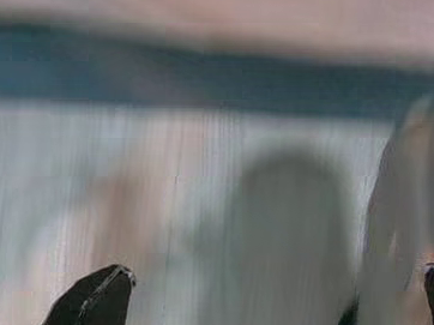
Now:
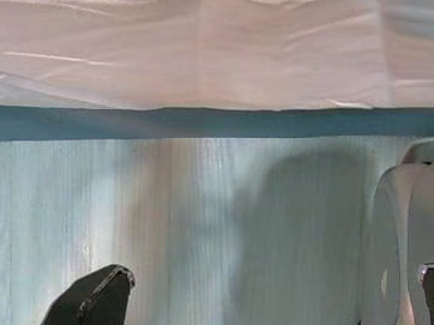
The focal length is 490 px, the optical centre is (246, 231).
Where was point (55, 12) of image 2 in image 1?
out of view
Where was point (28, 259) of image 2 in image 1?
[21, 225]
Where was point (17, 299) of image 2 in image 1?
[4, 266]
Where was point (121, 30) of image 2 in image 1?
out of view
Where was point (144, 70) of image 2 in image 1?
out of view
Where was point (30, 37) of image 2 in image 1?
out of view
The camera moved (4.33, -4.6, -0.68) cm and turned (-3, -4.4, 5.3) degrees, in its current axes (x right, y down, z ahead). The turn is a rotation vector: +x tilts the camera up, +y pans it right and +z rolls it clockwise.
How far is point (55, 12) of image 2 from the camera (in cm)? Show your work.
In image 1: out of view, so can't triangulate
Estimated depth ≈ 17.3 cm
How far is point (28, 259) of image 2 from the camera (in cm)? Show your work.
In image 1: (21, 225)
Lens distortion: small
Without the rotation = (21, 225) rotated by (3, 4.4, -5.3) degrees = (64, 218)
Parallax in y = 218 − 259 = -41 px
Pixels from centre = 218 − 231 = -13 px
Depth = (focal length × move down − pixels from centre × move ahead) ÷ parallax = (490 × (-4.6) − (-13) × (-0.68)) ÷ (-41) = (-2254 − 8.84) ÷ (-41) = -2262.84 ÷ (-41) = 55.2 cm
